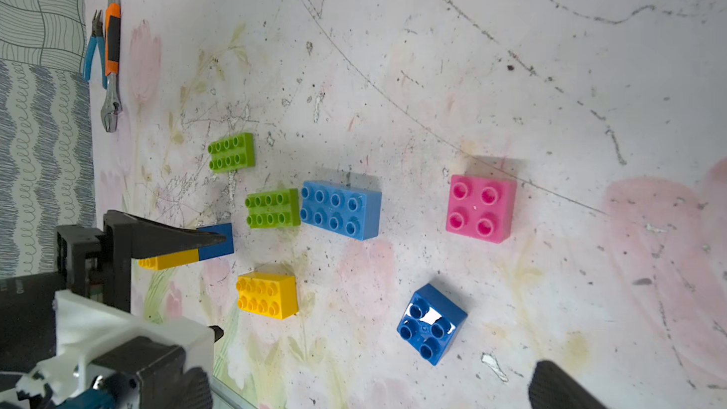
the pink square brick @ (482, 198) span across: 3 cm
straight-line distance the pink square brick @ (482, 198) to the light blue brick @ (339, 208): 11 cm
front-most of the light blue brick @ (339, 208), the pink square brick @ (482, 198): The pink square brick
